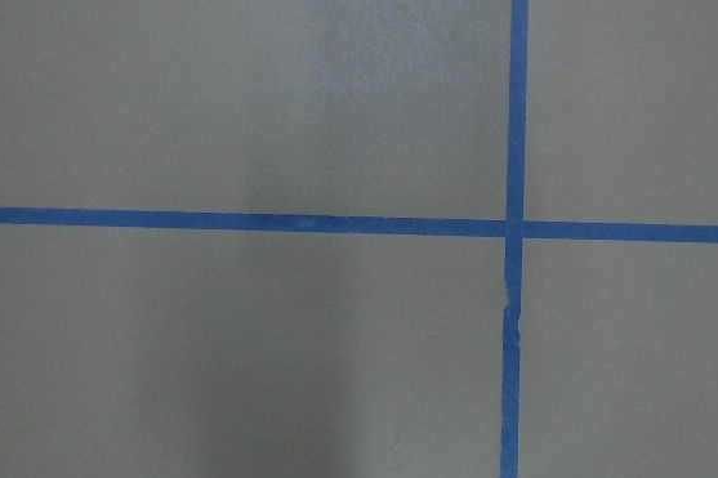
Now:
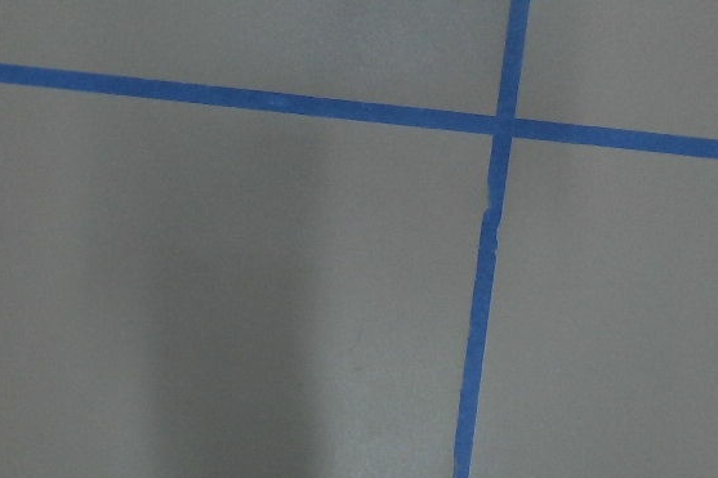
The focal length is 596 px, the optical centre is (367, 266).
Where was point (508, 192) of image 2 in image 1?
[525, 288]
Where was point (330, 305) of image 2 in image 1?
[368, 406]
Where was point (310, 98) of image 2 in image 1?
[336, 218]
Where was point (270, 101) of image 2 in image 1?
[300, 223]
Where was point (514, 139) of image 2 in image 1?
[525, 240]
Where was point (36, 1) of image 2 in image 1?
[91, 153]
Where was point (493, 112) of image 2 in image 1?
[503, 217]
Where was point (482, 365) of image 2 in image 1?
[518, 454]
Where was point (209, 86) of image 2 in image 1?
[245, 215]
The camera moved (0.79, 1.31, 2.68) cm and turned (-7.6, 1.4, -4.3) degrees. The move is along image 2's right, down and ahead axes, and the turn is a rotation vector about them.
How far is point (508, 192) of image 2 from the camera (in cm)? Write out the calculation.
In image 1: (525, 288)
Lens distortion: small
With the camera's turn undone = (525, 288) rotated by (7.6, -1.4, 4.3) degrees = (511, 220)
Shift in y = 220 - 192 = 28 px
Pixels from centre = 220 - 266 = -46 px
Depth = (focal length · move down - pixels from centre · move ahead) / shift = (596 · 1.31 - (-46) · 2.68) / 28 = (780.76 - (-123.28)) / 28 = 904.04 / 28 = 32.3 cm
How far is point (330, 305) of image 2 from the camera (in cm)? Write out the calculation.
In image 1: (368, 406)
Lens distortion: small
With the camera's turn undone = (368, 406) rotated by (7.6, -1.4, 4.3) degrees = (346, 324)
Shift in y = 324 - 305 = 19 px
Pixels from centre = 324 - 266 = 58 px
Depth = (focal length · move down - pixels from centre · move ahead) / shift = (596 · 1.31 - 58 · 2.68) / 19 = (780.76 - 155.44) / 19 = 625.32 / 19 = 32.9 cm
